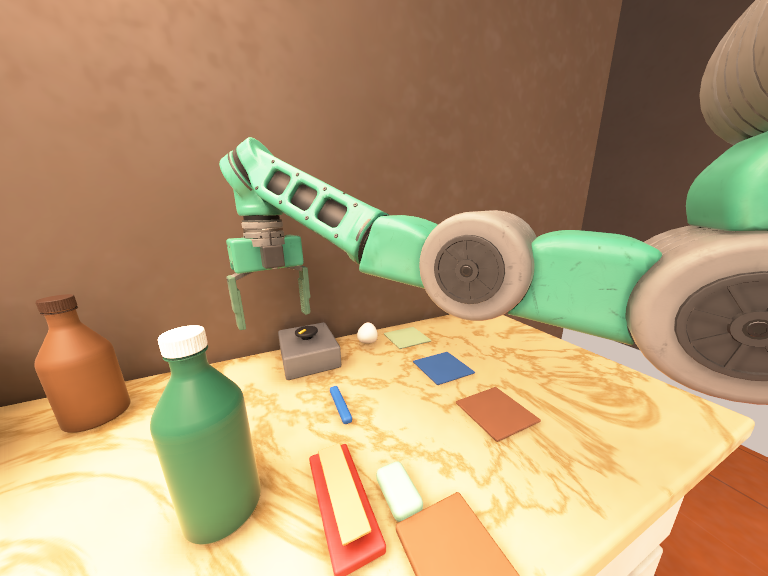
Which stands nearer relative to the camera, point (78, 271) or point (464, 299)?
point (464, 299)

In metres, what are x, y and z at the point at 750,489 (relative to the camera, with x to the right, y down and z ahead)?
(1.594, 0.877, 1.185)

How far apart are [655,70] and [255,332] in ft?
10.524

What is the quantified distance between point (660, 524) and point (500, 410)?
10.65 inches

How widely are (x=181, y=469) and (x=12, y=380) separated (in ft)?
1.662

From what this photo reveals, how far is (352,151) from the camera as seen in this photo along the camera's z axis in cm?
59.9

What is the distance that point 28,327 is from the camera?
0.454 meters

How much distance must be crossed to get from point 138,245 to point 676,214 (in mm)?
3068

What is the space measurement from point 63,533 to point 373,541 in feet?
1.044

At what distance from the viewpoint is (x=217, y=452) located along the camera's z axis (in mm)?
246

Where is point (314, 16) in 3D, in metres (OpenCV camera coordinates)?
(-0.130, -0.510, 0.511)

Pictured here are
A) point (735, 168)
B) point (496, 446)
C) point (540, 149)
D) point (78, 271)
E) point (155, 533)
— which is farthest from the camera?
point (540, 149)

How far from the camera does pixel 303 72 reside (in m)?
0.526

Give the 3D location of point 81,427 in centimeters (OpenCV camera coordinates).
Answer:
(-44.7, 20.6, 40.2)

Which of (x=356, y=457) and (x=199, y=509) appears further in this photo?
(x=356, y=457)

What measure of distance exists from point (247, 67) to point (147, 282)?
432 mm

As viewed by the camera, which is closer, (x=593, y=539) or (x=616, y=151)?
(x=593, y=539)

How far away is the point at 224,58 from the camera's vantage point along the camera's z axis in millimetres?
473

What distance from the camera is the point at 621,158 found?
2.280 meters

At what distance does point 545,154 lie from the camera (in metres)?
0.835

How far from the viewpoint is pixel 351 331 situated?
0.707m

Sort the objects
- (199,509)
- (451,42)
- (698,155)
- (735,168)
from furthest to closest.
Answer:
(698,155) > (451,42) > (199,509) > (735,168)

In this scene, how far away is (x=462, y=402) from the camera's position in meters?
0.448
